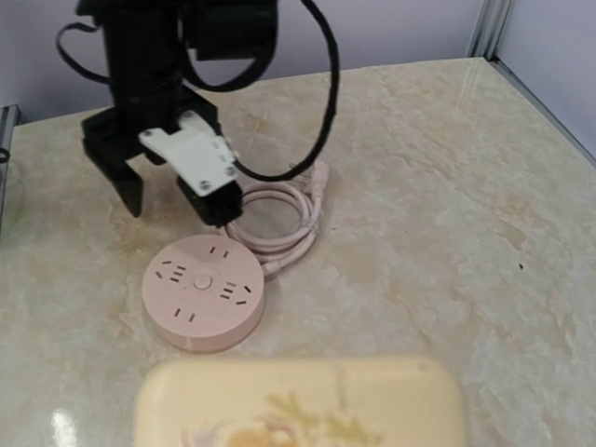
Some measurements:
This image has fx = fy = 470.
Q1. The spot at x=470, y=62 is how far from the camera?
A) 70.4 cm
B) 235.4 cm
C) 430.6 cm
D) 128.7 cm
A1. A

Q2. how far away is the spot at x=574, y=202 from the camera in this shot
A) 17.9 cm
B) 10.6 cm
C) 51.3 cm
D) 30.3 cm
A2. C

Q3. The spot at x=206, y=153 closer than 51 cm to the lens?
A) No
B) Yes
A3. B

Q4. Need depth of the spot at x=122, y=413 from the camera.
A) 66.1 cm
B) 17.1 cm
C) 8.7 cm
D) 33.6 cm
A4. D

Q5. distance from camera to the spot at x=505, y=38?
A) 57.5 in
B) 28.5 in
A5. B

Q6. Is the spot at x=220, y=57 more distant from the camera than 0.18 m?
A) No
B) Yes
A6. B

